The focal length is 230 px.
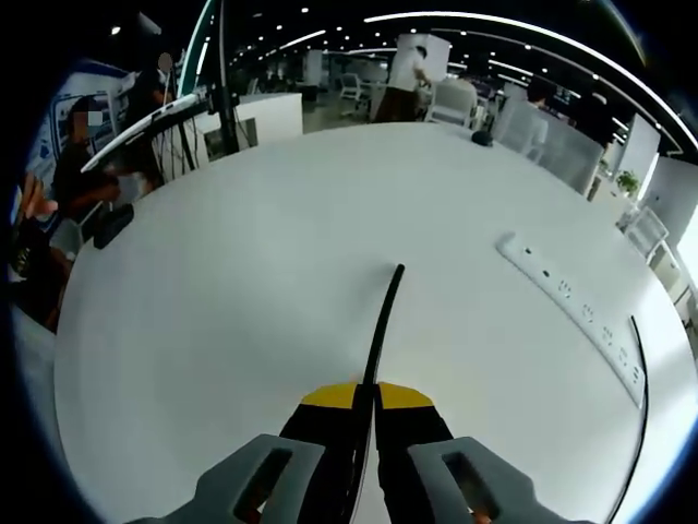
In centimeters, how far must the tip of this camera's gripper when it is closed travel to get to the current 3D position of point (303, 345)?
4.2

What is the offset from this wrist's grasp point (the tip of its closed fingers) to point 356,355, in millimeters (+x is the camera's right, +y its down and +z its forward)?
(-6, -12, 7)

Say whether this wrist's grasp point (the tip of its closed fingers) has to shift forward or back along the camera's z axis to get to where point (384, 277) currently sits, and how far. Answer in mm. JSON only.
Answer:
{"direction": "forward", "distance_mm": 48}

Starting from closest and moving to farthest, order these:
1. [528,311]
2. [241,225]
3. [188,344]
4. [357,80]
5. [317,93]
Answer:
1. [188,344]
2. [528,311]
3. [241,225]
4. [357,80]
5. [317,93]

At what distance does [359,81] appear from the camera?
3005mm

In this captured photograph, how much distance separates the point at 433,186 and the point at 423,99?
312.1 centimetres

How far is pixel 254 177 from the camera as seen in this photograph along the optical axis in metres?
0.28

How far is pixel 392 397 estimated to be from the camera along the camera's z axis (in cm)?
8.5

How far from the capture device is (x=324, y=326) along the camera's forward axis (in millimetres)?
144

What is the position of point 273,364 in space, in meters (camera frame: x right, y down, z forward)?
(-0.051, 0.055, 0.124)

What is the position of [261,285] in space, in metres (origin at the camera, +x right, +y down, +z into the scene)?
(-0.073, 0.010, 0.162)

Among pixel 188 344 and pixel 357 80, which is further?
pixel 357 80

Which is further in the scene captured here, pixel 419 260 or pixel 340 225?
pixel 340 225

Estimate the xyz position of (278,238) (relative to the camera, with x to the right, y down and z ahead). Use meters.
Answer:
(-0.071, -0.030, 0.197)

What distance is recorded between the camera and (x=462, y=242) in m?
0.21

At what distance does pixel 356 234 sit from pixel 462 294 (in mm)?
105

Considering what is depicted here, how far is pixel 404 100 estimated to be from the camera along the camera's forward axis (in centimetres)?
247.0

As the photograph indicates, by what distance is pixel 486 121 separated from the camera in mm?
2448

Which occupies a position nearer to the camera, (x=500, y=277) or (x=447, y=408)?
(x=447, y=408)

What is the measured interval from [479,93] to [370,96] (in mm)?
1836

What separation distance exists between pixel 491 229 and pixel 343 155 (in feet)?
0.82

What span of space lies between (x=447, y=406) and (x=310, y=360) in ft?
0.28

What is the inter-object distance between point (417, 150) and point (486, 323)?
35.8 centimetres

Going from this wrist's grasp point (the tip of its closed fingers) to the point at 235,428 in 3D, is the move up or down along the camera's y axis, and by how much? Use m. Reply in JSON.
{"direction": "down", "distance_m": 0.026}

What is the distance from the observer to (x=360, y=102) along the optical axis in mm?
3248

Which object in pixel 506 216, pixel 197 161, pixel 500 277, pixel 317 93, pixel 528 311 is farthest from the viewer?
pixel 317 93

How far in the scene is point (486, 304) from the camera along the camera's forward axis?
160mm
